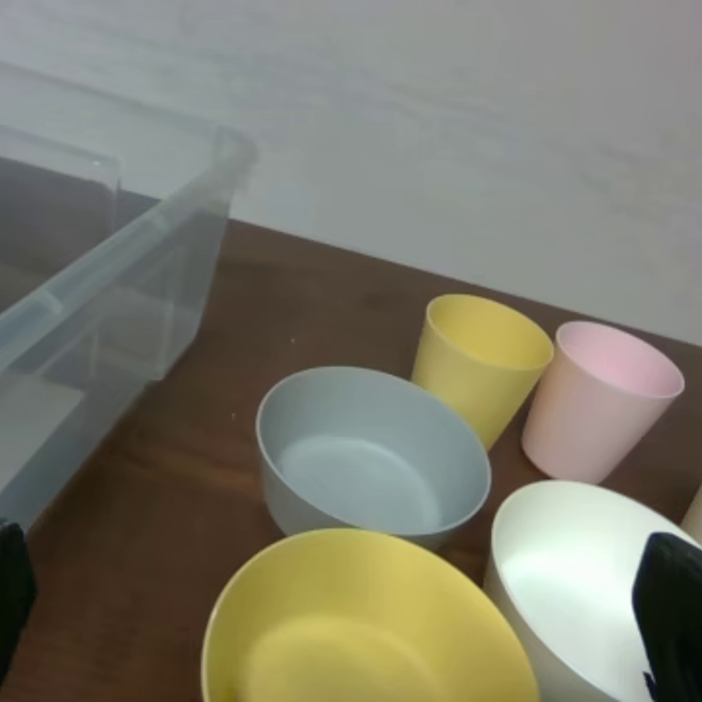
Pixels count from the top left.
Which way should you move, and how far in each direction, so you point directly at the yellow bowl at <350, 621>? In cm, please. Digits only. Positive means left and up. -1.0, -14.8
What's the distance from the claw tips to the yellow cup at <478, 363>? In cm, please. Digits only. 25.6
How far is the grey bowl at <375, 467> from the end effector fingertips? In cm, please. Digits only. 27.3
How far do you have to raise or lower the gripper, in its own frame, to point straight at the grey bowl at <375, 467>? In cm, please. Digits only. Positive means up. -14.2
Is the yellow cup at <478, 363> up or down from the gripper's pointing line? down
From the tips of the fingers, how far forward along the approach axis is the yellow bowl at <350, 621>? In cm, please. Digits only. 12.7
